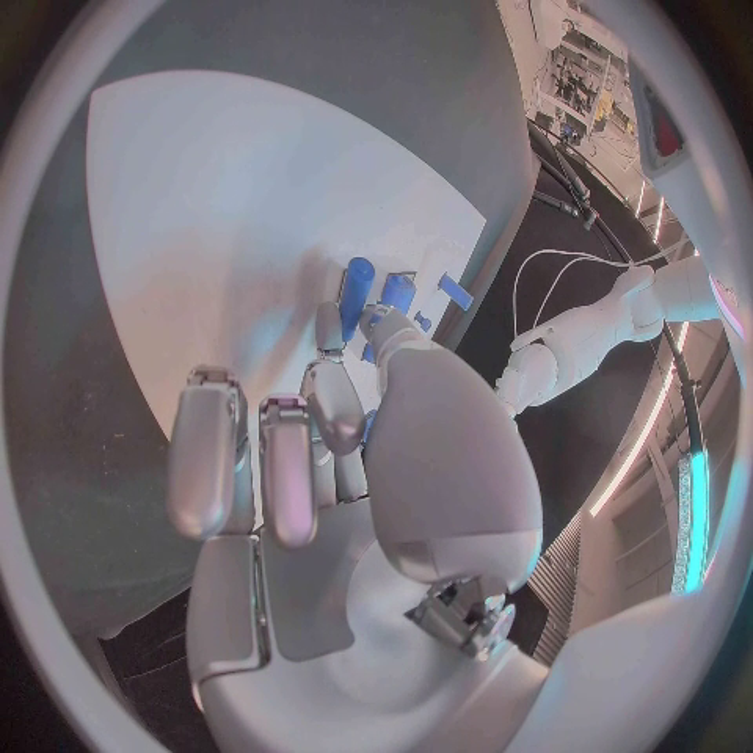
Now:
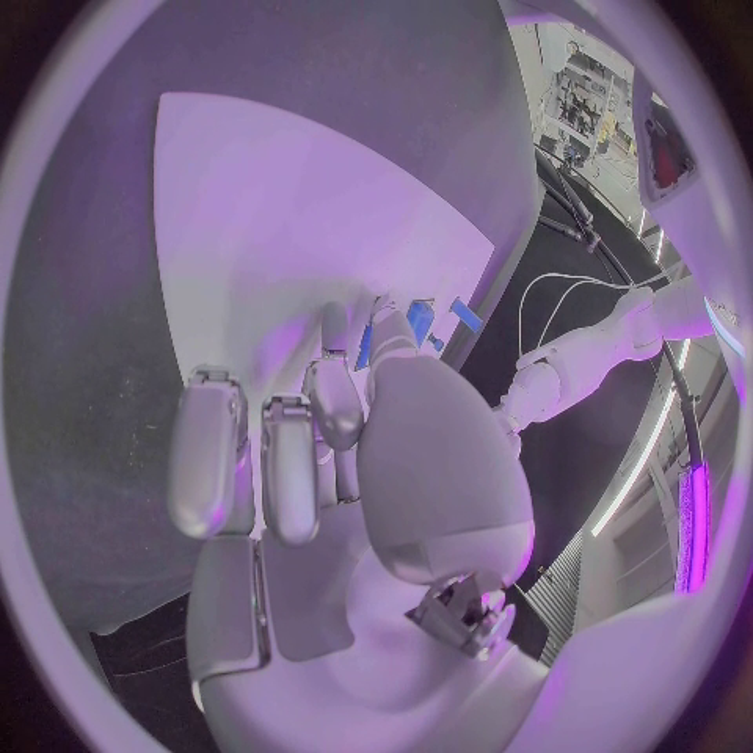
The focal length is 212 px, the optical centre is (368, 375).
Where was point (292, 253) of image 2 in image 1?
[240, 232]
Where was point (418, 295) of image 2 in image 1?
[395, 268]
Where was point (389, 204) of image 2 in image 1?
[356, 169]
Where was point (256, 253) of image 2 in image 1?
[198, 238]
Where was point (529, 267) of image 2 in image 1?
[524, 243]
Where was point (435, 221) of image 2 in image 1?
[415, 189]
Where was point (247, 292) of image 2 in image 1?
[193, 282]
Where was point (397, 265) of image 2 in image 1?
[372, 239]
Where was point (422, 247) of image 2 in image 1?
[401, 217]
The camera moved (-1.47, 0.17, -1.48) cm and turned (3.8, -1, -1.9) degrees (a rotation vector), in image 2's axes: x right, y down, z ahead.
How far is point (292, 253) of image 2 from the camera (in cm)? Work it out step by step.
Match in image 1: (240, 232)
Lens distortion: too large to triangulate
Depth ≈ 9.1 cm
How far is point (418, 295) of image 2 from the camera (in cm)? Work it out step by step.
Match in image 1: (395, 268)
Lens distortion: too large to triangulate
Depth ≈ 19.5 cm
